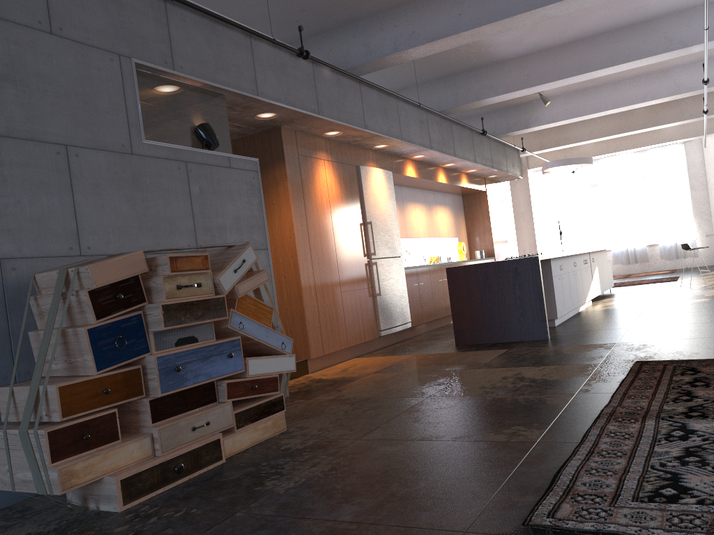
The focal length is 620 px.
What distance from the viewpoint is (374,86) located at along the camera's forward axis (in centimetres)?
752

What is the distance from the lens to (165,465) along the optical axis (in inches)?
128

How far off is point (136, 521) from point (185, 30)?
3728mm

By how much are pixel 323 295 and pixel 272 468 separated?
149 inches

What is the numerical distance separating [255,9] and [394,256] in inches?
142

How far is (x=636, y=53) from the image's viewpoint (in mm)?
8522

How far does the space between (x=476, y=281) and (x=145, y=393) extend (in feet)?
15.4

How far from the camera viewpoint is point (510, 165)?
13.0 metres

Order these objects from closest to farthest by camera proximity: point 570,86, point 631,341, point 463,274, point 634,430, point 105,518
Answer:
point 105,518 < point 634,430 < point 631,341 < point 463,274 < point 570,86

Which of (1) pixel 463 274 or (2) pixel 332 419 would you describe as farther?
(1) pixel 463 274

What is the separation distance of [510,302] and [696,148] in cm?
1423

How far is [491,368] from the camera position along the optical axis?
560cm

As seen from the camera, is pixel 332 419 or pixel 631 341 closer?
pixel 332 419

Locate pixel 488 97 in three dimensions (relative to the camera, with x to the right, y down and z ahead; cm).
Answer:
(162, -284, 953)

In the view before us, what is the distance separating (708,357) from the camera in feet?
15.9

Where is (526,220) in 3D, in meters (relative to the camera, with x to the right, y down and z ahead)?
(4.17, -1.76, 17.95)

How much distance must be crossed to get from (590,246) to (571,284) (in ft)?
38.3

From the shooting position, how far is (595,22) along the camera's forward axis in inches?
326

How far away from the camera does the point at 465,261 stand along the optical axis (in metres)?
11.3

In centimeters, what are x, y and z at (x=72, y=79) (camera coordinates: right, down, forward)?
(-198, -129, 394)

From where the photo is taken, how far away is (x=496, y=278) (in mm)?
7269

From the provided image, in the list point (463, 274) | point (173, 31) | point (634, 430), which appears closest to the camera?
point (634, 430)

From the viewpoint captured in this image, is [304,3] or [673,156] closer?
[304,3]
